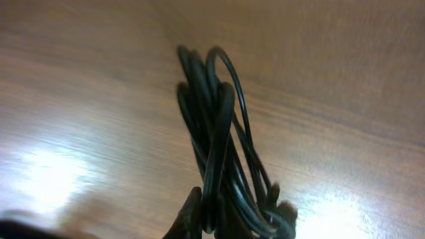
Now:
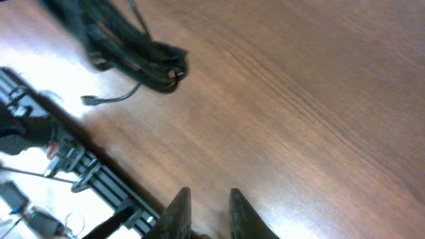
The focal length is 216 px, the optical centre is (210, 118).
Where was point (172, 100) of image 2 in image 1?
[141, 169]
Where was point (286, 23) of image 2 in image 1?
[233, 18]
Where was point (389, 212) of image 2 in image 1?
out of view
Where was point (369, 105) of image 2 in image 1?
[381, 79]
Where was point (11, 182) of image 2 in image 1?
out of view
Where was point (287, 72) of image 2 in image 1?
[261, 79]
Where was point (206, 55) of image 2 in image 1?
[155, 99]
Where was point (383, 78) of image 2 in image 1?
[386, 37]
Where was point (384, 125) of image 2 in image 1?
[410, 96]
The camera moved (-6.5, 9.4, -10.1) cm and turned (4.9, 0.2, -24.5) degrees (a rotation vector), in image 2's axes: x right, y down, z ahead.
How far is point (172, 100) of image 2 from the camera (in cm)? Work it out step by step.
In image 1: (141, 169)
Lens distortion: small
Without the rotation = (141, 169) rotated by (-4.9, -0.2, 24.5) degrees = (120, 154)
Disparity in y = 154 − 100 = 54 px
Pixels from centre = 154 − 118 = 36 px
Depth = (focal length × move down − pixels from centre × move ahead) / disparity = (216 × 9.4 − 36 × (-10.1)) / 54 = (2030.4 − (-363.6)) / 54 = 2394 / 54 = 44.3 cm
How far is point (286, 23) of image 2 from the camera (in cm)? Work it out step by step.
In image 1: (233, 18)
Lens distortion: small
Without the rotation = (233, 18) rotated by (-4.9, -0.2, 24.5) degrees = (266, 57)
Disparity in y = 57 − 23 = 34 px
Pixels from centre = 57 − 118 = -61 px
Depth = (focal length × move down − pixels from centre × move ahead) / disparity = (216 × 9.4 − (-61) × (-10.1)) / 34 = (2030.4 − 616.1) / 34 = 1414.3 / 34 = 41.6 cm
